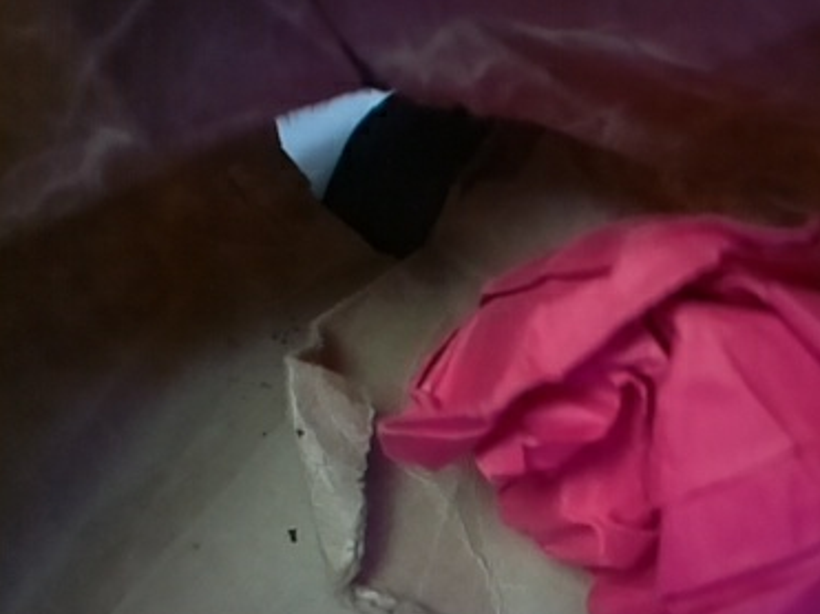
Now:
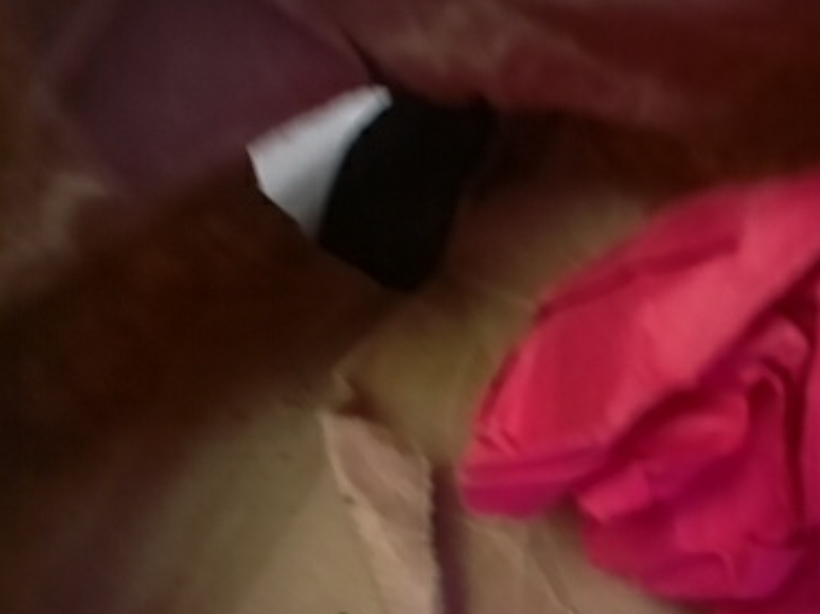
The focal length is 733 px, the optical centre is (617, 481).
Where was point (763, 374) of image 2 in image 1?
[630, 379]
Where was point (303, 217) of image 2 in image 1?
[316, 179]
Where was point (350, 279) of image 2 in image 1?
[346, 242]
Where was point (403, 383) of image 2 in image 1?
[372, 338]
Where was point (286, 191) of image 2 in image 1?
[305, 153]
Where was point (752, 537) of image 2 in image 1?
[613, 515]
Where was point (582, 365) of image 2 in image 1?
[495, 349]
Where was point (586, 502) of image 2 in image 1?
[480, 464]
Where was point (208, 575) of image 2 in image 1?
[182, 477]
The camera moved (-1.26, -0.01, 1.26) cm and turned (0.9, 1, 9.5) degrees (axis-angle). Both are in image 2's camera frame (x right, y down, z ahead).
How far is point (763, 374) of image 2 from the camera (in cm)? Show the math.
Match in image 1: (630, 379)
Lens distortion: small
Corrected for the turn = (630, 379) rotated by (-0.9, -1, -9.5) degrees = (601, 391)
Parallax in x = 601 − 763 = -162 px
Pixels from centre = 601 − 617 = -16 px
Depth = (focal length × move right − pixels from centre × move ahead) / parallax = (733 × (-1.26) − (-16) × 1.26) / (-162) = (-923.58 − (-20.16)) / (-162) = -903.42 / (-162) = 5.6 cm
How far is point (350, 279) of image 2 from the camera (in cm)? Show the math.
Match in image 1: (346, 242)
Lens distortion: small
Corrected for the turn = (346, 242) rotated by (-0.9, -1, -9.5) degrees = (298, 302)
Parallax in x = 298 − 350 = -52 px
Pixels from centre = 298 − 617 = -319 px
Depth = (focal length × move right − pixels from centre × move ahead) / parallax = (733 × (-1.26) − (-319) × 1.26) / (-52) = (-923.58 − (-401.94)) / (-52) = -521.64 / (-52) = 10.0 cm
